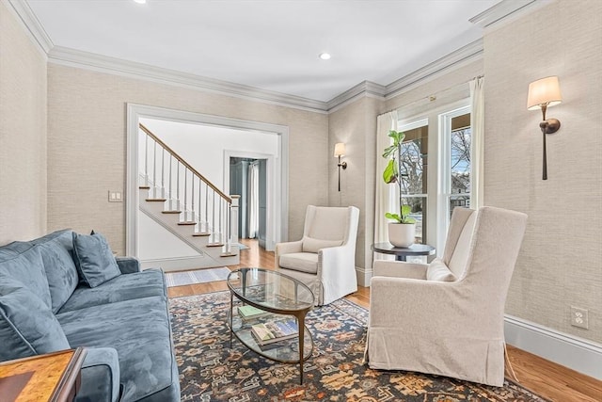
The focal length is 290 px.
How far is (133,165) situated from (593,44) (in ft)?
14.3

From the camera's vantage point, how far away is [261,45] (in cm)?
306

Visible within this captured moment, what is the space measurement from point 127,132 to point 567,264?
444cm

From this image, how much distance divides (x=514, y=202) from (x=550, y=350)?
1.09 m

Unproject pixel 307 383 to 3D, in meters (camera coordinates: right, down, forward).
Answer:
(0.04, 1.11, 1.77)

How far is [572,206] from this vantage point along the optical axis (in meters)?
2.01

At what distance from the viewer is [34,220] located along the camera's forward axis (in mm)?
2814

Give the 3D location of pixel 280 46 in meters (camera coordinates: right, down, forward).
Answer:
(-0.21, -1.63, 3.08)

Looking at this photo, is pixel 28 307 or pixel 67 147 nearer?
pixel 28 307

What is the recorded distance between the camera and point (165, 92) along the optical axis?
3742 millimetres

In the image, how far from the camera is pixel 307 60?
3.38 meters

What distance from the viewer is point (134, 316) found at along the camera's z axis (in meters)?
1.67

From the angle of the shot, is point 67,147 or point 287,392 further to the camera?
point 67,147

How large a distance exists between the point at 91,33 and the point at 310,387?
3.69 metres

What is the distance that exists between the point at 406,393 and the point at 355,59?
10.5ft

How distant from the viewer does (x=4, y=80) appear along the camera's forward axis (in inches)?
87.8

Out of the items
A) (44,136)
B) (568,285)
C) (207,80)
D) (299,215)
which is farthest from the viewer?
(299,215)

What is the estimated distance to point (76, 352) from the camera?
2.65ft

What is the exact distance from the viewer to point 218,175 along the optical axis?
623cm

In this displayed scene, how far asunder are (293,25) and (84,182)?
9.38ft

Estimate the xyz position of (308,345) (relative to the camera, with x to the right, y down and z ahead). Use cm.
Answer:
(5, 103, 208)

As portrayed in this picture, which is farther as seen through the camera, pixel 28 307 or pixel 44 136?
pixel 44 136

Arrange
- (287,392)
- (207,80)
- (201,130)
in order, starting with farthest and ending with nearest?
(201,130), (207,80), (287,392)
